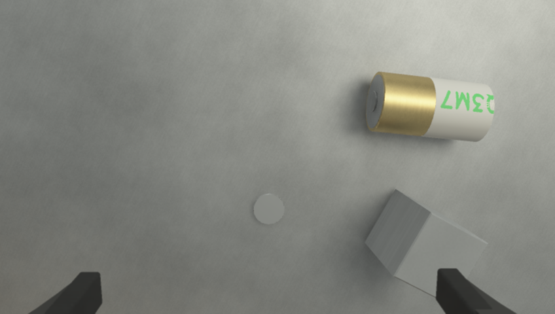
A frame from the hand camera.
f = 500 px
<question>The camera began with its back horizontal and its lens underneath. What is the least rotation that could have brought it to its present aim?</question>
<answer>11 deg</answer>
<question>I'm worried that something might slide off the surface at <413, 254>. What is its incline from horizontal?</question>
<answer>0 deg</answer>
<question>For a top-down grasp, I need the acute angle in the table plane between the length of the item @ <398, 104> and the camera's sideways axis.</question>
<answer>6 deg</answer>
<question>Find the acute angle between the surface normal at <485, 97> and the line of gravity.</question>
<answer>32 deg</answer>
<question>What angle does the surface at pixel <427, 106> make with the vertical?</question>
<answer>87 deg</answer>
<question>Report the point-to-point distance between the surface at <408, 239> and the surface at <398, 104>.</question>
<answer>70 millimetres</answer>
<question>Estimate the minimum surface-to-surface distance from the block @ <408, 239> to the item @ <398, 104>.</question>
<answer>34 millimetres</answer>
